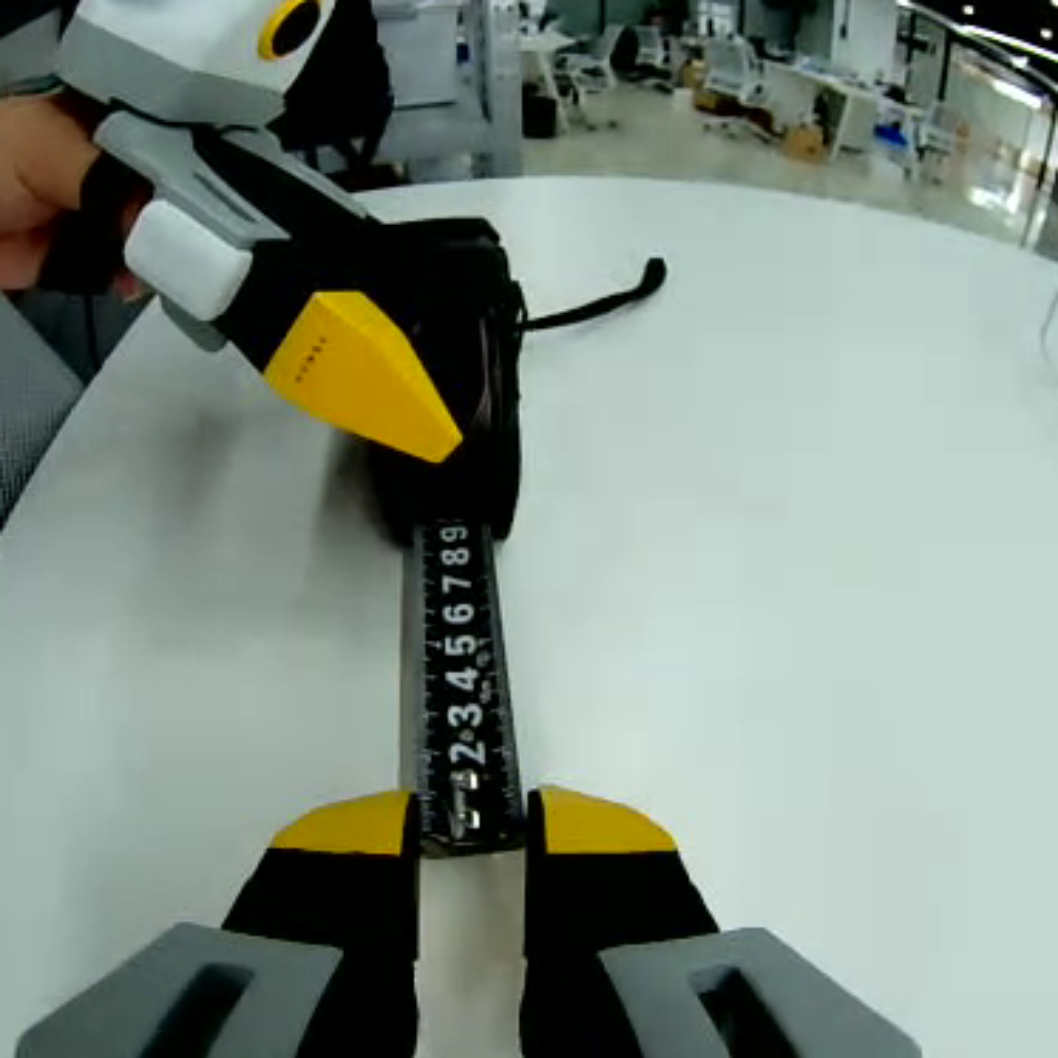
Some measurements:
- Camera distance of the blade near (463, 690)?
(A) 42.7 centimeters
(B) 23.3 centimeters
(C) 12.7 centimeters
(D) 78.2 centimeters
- C
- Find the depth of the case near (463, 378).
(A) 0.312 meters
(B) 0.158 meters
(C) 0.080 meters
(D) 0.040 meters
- B
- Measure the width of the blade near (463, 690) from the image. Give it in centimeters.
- 1.9 centimeters
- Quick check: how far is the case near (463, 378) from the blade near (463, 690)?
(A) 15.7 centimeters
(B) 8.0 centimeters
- B
